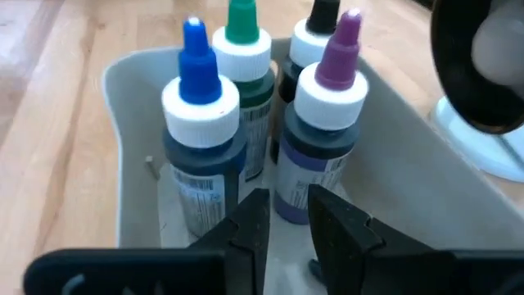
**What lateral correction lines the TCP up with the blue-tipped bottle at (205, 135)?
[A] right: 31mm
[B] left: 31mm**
[B] left: 31mm

